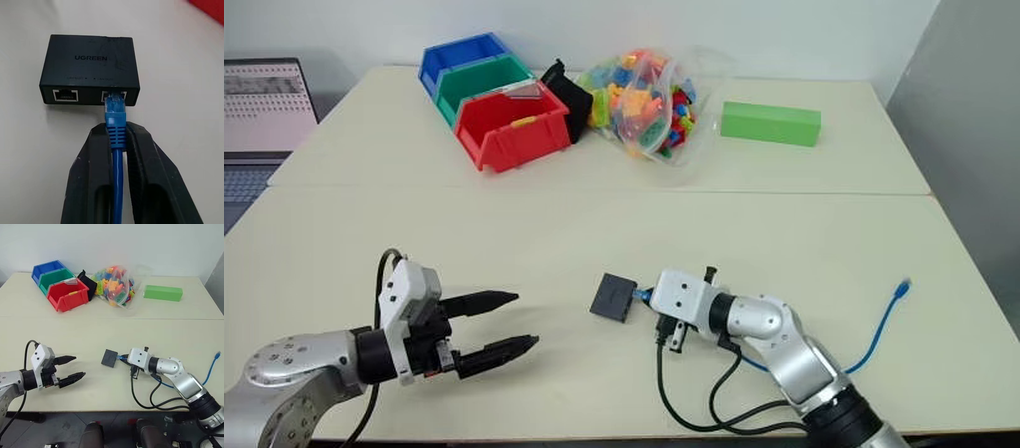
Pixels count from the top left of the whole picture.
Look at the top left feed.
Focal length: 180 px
Q: Out of the small black box located at x=90, y=70 and the surface at x=148, y=167, which is closer in?
A: The surface at x=148, y=167.
Q: Estimate the depth separation of the surface at x=60, y=55 relative to the surface at x=87, y=163. Use millimetres.
A: Approx. 44 mm.
Q: So how far away from us is the surface at x=135, y=75 in this picture in millimetres?
A: Approx. 109 mm.
